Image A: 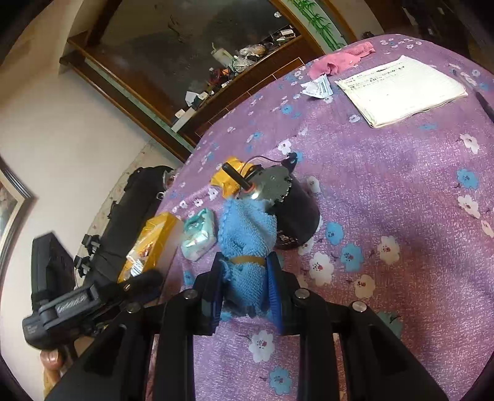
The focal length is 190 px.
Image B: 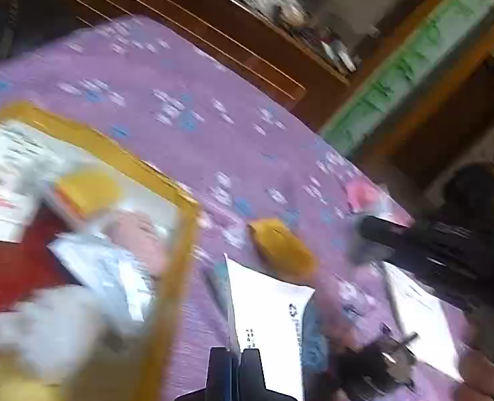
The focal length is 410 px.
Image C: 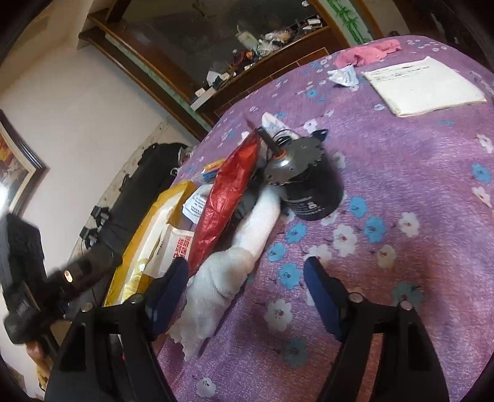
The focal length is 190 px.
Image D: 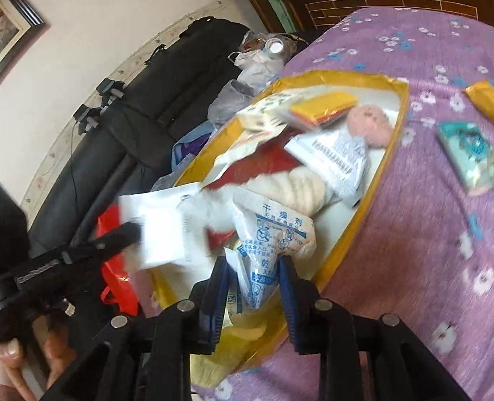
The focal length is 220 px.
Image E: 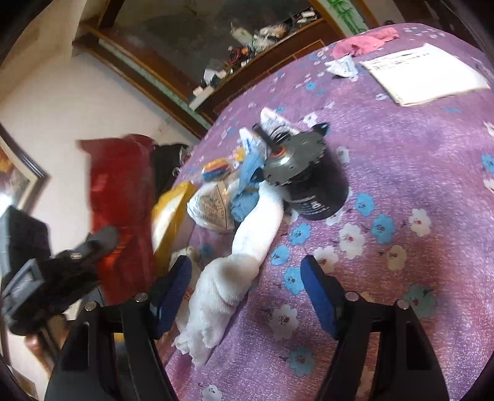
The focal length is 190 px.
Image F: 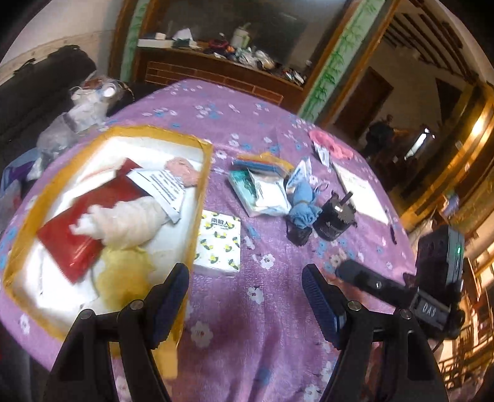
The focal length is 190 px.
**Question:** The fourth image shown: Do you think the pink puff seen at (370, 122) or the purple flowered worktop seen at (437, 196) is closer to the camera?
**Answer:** purple flowered worktop

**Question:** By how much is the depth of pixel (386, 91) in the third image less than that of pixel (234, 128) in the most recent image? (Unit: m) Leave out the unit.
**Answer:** 0.281

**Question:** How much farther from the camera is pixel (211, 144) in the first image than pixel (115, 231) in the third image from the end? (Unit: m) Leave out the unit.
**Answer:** 0.419

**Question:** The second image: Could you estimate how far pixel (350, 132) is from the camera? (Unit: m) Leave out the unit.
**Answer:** 1.596

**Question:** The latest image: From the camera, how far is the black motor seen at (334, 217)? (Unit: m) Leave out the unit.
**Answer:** 0.280

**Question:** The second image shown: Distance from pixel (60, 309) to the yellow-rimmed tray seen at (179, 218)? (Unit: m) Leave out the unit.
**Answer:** 0.178

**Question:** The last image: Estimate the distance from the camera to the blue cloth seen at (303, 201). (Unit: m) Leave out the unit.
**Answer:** 0.286

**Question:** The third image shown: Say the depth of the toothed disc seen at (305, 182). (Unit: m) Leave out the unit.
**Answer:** 0.136

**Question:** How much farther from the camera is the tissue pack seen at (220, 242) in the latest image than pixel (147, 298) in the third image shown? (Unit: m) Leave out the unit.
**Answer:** 0.132

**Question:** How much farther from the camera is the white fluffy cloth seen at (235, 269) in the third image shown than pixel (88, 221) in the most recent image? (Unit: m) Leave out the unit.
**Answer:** 0.047

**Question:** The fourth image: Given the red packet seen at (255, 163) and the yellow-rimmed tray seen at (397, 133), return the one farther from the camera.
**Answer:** red packet

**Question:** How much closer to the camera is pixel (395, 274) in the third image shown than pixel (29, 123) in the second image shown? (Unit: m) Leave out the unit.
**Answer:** 0.208

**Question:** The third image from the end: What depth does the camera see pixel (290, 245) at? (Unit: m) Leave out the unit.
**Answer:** 0.121

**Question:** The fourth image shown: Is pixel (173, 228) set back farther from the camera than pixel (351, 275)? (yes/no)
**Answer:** Yes.

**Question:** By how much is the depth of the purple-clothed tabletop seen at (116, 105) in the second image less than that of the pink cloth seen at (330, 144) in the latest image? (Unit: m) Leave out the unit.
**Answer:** 0.168

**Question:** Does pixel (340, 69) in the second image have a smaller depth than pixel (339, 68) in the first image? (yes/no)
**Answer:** No.

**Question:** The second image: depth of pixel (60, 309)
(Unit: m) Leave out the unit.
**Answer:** 0.174

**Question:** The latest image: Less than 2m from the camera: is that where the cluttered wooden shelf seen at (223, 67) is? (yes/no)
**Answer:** Yes.

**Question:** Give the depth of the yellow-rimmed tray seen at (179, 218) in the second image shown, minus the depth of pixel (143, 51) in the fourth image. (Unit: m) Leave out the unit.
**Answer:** -0.643

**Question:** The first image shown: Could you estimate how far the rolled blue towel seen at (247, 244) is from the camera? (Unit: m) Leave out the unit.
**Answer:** 0.110

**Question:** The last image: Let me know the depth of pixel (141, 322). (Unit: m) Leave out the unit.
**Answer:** 0.060

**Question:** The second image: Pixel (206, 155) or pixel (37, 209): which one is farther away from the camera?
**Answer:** pixel (206, 155)

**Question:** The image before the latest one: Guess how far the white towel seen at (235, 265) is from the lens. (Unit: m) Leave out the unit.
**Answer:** 0.150

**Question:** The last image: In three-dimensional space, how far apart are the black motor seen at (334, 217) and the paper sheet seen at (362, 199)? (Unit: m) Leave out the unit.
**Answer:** 0.268

